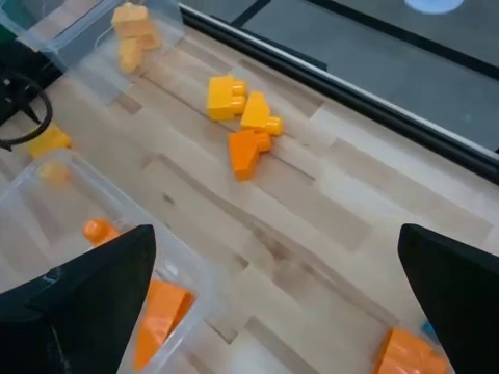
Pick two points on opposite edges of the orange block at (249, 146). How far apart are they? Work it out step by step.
Real span ≈ 5.8 cm
Opposite edges: (247, 130), (254, 170)
Span in pixels = √((254 - 247)² + (170 - 130)²) = 41 px
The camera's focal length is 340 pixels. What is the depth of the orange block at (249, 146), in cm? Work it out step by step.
Depth = focal length · real span / span in pixels = 340 · 5.8 / 41 = 48.1 cm
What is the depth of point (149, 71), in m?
0.612
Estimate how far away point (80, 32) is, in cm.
45.6
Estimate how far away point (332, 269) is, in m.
0.412
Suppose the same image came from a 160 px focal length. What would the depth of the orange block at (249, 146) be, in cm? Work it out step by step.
Depth = focal length · real span / span in pixels = 160 · 5.8 / 41 = 22.6 cm
